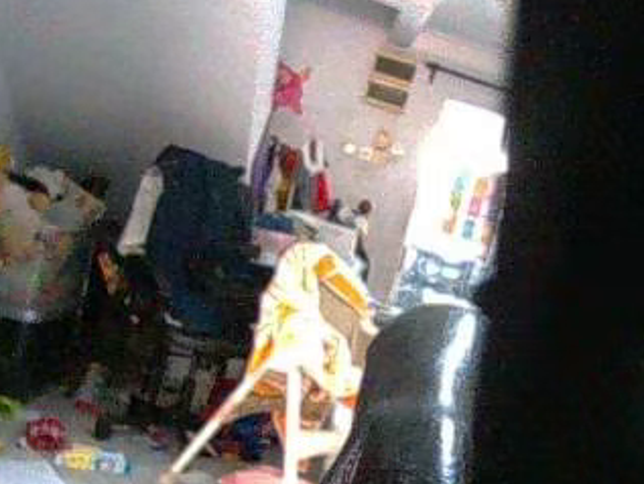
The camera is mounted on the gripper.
[request] Guess how far the spot at pixel (561,275) is from the lens.
[A] 2.3 centimetres
[B] 4.9 centimetres
[reply] B
[request] Guess how far the spot at pixel (624,226) is from the lens.
[A] 2.1 centimetres
[B] 4.9 centimetres
[C] 7.4 centimetres
[D] 3.2 centimetres
[reply] B
[request] Depth reading at the spot at pixel (569,314)?
[A] 4.9 centimetres
[B] 14.5 centimetres
[C] 24.9 centimetres
[D] 8.5 centimetres
[reply] A
[request] camera to the spot at pixel (557,413) distance pls
[A] 3.5 centimetres
[B] 2.4 centimetres
[C] 7.1 centimetres
[D] 5.0 centimetres
[reply] D
[request] Range to the spot at pixel (571,253)?
[A] 4.9 centimetres
[B] 2.3 centimetres
[reply] A
